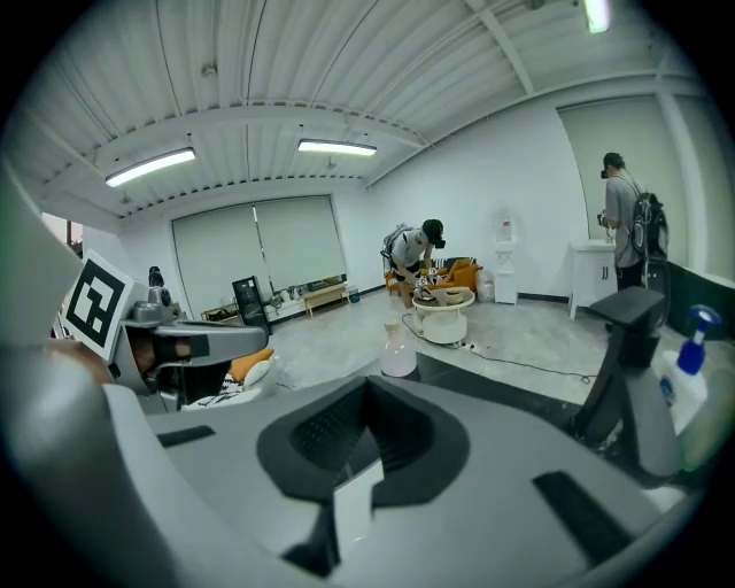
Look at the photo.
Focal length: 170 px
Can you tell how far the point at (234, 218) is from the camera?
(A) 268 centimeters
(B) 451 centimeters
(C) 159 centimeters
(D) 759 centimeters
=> A
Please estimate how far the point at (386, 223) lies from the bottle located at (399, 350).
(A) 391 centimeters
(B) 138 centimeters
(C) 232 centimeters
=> A
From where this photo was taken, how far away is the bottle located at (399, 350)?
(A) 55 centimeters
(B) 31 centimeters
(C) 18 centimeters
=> B
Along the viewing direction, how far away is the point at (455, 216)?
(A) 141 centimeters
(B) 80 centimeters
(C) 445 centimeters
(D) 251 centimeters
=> D
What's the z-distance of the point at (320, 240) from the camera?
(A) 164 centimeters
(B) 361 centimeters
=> B
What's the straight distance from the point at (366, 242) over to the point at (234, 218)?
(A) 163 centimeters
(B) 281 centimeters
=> B
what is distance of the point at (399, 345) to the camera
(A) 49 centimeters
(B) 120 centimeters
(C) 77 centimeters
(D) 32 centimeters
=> D
